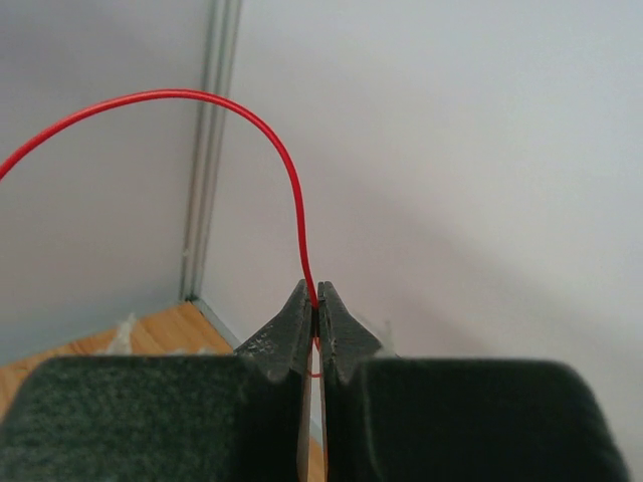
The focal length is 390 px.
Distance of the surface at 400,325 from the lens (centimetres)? 46.0
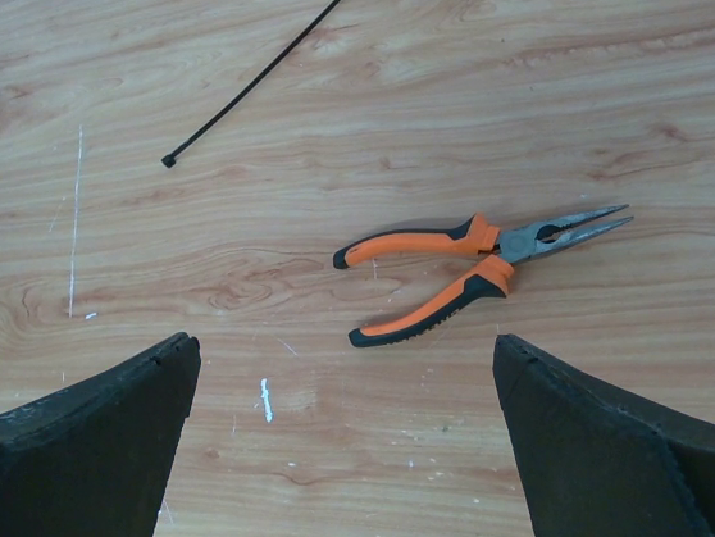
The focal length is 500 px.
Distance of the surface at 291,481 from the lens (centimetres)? 28.2
